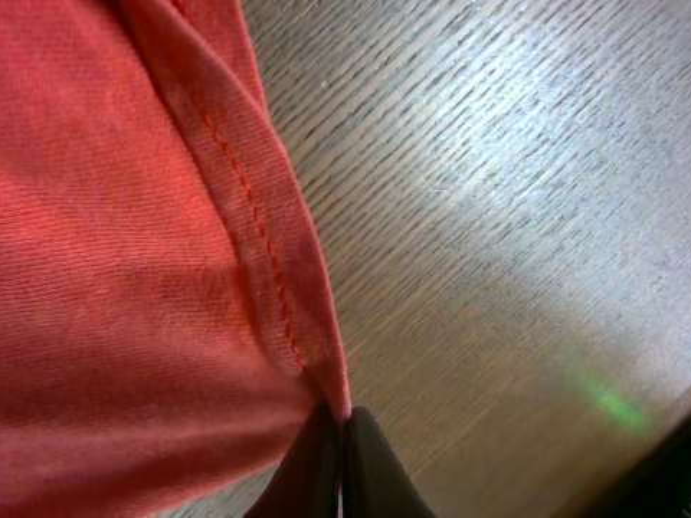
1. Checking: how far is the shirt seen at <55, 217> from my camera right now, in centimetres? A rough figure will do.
8
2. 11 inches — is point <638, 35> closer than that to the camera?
yes
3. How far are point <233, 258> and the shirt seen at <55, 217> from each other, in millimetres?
33
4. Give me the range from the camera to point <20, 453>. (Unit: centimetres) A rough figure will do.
9
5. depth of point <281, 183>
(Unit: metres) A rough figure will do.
0.09
